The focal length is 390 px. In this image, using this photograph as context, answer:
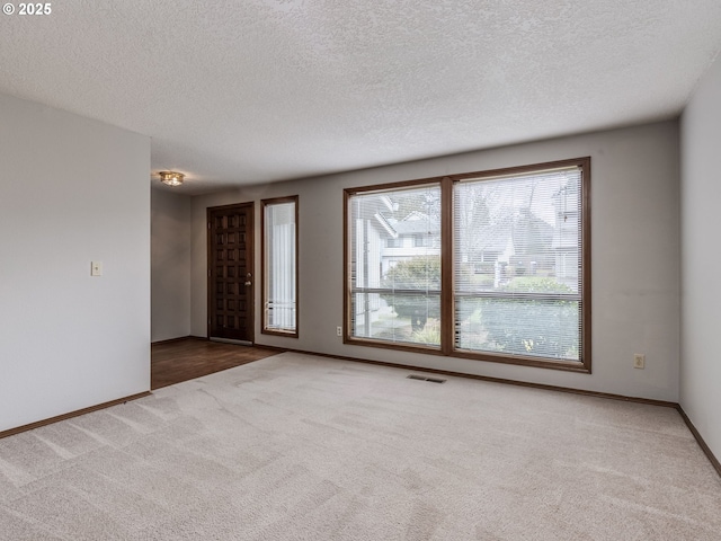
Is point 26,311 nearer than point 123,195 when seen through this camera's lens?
Yes

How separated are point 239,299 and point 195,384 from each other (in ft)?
7.38

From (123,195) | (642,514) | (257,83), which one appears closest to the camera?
(642,514)

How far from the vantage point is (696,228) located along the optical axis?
8.84ft

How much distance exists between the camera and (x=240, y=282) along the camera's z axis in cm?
603

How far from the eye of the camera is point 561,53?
224 cm

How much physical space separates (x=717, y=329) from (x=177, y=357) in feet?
17.6

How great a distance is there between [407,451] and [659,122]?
3.38 meters

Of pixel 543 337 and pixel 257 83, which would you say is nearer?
pixel 257 83

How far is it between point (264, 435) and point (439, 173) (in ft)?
10.5

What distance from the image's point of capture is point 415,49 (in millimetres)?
2188

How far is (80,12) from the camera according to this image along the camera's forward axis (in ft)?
6.13

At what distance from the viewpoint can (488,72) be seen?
2.45 metres

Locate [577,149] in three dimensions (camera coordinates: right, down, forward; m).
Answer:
(2.03, -1.13, 3.61)

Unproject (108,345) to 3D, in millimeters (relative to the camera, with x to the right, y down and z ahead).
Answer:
(-2169, 645, 3328)

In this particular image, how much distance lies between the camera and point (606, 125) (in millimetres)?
3361

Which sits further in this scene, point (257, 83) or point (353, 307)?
point (353, 307)

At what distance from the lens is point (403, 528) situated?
5.74 ft

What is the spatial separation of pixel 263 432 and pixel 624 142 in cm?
385

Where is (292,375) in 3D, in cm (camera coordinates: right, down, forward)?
(-74, 115, 422)

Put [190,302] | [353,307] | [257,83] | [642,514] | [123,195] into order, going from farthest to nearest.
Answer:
[190,302], [353,307], [123,195], [257,83], [642,514]

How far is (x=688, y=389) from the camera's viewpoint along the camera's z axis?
2.91m

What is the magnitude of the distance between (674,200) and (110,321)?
4.90m
